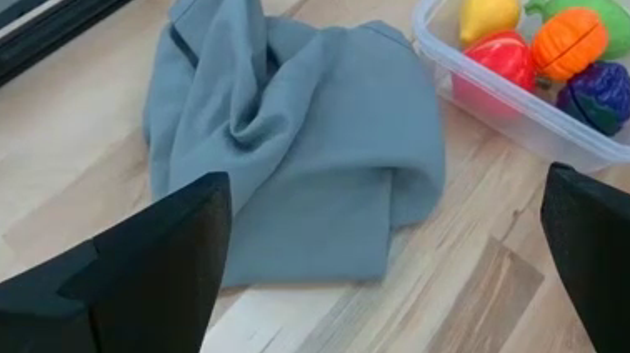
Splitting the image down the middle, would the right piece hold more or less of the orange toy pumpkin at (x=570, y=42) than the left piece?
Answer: more
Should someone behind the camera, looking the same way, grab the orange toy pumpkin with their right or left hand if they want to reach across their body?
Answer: left
